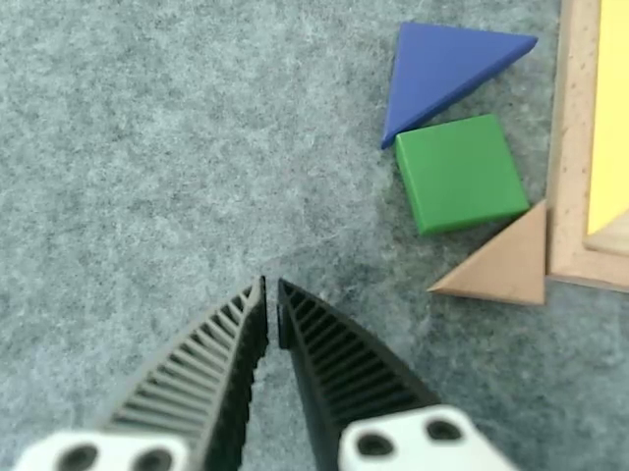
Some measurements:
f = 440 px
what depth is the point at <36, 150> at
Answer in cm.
17 centimetres
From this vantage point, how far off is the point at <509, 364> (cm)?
14 centimetres
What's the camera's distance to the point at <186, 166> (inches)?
6 inches
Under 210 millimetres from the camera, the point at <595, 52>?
yes
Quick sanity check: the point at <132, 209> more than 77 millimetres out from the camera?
yes
